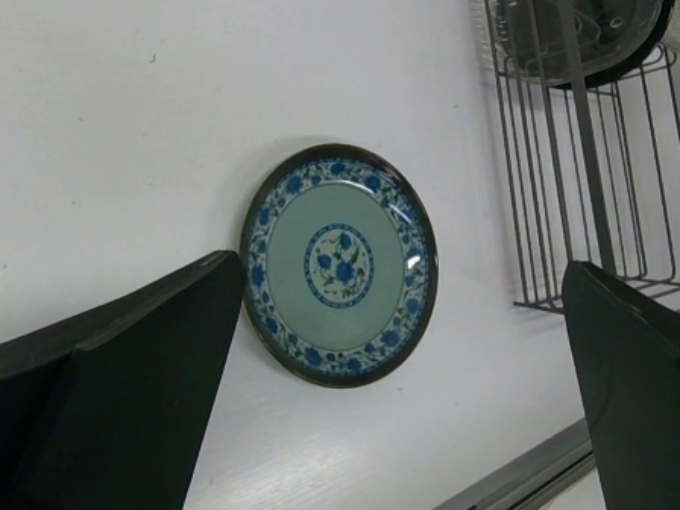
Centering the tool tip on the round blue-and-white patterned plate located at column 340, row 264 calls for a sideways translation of 5 centimetres left.
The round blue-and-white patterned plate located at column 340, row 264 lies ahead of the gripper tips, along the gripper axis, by 13 centimetres.
